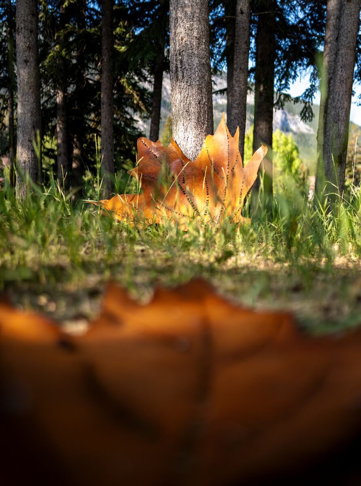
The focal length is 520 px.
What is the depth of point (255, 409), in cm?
329.6
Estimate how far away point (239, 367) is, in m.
3.306
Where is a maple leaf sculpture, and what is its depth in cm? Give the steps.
Pixel: (189, 182)
Edge pixels: (96, 203), (260, 163)
Size in the image = √((260 − 96)² + (203 − 163)²) = 169 px
Actual size ≈ 141.0 cm
Depth = focal length × actual size ÷ size in the image = 520 × 141.0 ÷ 169 = 433.8 cm
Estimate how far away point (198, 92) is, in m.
5.004
